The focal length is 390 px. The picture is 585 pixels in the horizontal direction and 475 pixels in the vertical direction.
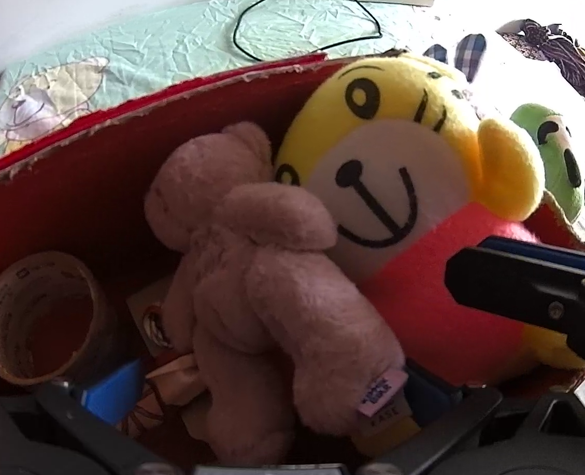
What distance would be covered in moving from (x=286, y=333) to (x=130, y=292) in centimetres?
12.9

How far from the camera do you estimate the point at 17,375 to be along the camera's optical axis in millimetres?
174

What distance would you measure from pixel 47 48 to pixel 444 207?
574 mm

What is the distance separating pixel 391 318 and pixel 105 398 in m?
0.109

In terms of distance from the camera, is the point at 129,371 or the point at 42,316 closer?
the point at 129,371

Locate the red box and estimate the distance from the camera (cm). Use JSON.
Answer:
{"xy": [62, 171], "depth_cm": 15.9}

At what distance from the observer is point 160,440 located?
177 mm

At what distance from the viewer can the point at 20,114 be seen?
34.8cm

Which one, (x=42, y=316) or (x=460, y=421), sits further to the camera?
(x=42, y=316)

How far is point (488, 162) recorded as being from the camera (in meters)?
0.133

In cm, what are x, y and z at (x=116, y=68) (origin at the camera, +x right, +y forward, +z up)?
(-20.5, 39.3, 20.5)

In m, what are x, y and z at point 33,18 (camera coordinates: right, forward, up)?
(-0.358, 0.389, 0.322)

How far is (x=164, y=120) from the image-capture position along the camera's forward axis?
168mm

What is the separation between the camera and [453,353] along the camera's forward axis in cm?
13.5

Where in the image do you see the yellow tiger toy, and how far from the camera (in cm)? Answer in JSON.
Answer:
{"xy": [388, 182], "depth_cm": 14.7}

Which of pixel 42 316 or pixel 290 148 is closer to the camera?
pixel 290 148

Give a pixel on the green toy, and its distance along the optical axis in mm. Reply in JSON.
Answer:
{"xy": [562, 156], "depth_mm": 251}

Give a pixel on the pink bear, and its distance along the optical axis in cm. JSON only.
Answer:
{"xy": [259, 280], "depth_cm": 13.7}

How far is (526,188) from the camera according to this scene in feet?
0.433

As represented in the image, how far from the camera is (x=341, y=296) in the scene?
132 mm

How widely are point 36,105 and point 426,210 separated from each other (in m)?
0.429
